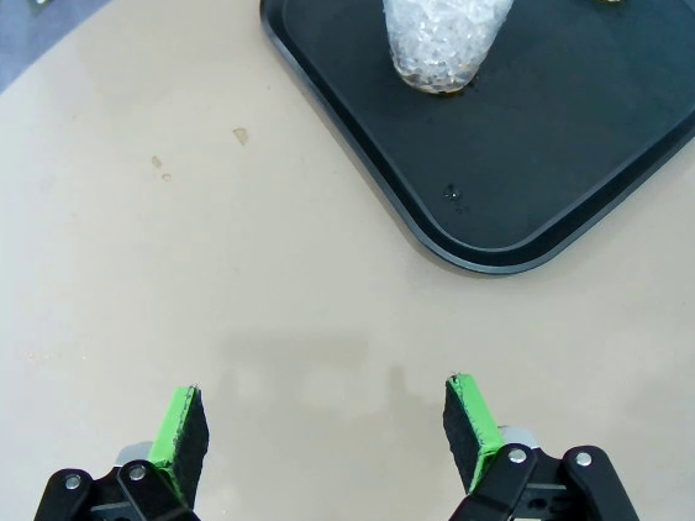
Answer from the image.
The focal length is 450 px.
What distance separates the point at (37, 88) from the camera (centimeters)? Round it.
Approximately 29 centimeters

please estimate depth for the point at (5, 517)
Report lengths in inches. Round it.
Approximately 10 inches

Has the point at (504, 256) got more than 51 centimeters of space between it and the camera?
Nope

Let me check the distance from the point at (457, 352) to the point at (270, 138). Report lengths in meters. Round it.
Approximately 0.17 meters

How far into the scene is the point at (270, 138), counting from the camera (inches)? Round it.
Approximately 10 inches

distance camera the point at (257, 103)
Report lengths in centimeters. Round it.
Approximately 27 centimeters

